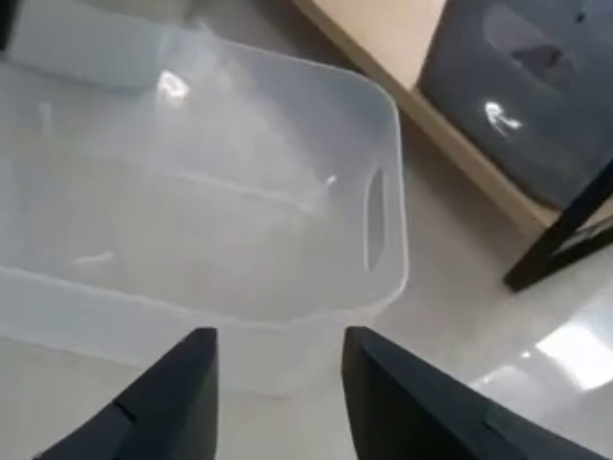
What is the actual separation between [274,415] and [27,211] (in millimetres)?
156

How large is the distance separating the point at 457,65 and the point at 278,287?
0.507 feet

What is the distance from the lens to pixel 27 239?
266 mm

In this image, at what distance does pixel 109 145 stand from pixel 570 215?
0.788 feet

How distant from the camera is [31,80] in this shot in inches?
13.44

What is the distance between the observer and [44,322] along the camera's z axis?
235 mm

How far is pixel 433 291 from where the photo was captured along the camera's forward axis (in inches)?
12.50

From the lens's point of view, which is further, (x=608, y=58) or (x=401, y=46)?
(x=401, y=46)

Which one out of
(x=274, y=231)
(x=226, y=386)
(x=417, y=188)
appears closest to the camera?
(x=226, y=386)

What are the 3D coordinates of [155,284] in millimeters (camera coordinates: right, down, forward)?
(-71, 26, 270)

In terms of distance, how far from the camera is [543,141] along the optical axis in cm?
30.0

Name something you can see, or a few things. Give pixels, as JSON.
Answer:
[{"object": "clear basket", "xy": [154, 210]}]

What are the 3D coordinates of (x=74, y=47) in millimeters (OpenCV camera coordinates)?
(-136, -106, 334)

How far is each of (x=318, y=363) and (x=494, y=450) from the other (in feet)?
0.664

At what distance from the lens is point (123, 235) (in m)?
0.284

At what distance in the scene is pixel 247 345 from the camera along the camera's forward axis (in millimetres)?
252

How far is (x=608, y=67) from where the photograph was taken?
0.867 ft

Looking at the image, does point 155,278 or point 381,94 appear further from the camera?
point 381,94
